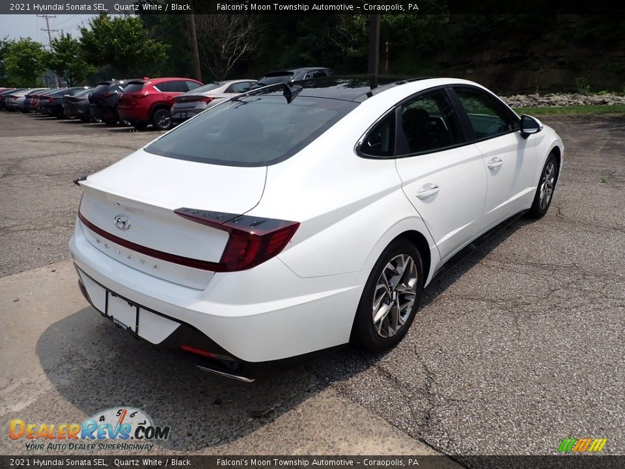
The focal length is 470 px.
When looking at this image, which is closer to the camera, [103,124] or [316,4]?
[103,124]

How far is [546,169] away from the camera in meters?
4.92

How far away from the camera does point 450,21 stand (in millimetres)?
36469

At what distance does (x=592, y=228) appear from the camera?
190 inches

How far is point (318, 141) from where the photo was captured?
252cm

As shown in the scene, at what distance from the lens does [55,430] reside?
7.56 ft

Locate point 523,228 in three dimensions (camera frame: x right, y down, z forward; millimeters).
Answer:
(2232, -65, 4926)

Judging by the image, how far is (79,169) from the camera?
8422mm

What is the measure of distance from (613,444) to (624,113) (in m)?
14.2

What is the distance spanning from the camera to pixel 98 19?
3622 centimetres

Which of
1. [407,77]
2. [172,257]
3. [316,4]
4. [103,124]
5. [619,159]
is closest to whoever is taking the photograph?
[172,257]

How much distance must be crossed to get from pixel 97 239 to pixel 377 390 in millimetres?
1753

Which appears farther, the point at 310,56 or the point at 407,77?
the point at 310,56

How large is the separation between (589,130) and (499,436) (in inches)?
436

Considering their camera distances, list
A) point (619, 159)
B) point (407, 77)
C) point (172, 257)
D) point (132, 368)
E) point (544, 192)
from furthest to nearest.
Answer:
point (619, 159) → point (544, 192) → point (407, 77) → point (132, 368) → point (172, 257)

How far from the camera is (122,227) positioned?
2369 mm

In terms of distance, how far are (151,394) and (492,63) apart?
117 ft

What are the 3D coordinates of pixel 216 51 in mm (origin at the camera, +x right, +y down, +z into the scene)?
(-9405, -17949, 45656)

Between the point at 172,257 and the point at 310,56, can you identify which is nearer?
the point at 172,257

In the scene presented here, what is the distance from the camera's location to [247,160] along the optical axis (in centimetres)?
248

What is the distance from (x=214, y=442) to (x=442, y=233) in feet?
6.18

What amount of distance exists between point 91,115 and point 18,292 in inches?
619

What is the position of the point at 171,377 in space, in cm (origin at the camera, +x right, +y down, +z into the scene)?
(-81, 82, 267)
